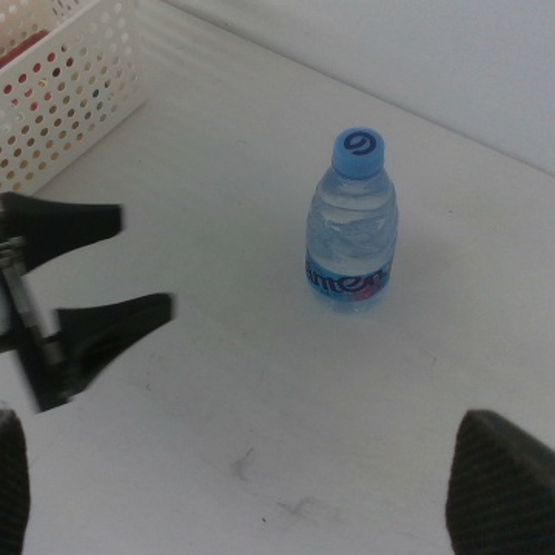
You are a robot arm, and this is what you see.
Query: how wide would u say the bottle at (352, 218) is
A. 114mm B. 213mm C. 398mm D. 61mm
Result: D
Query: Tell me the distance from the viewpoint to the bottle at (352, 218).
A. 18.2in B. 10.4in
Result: A
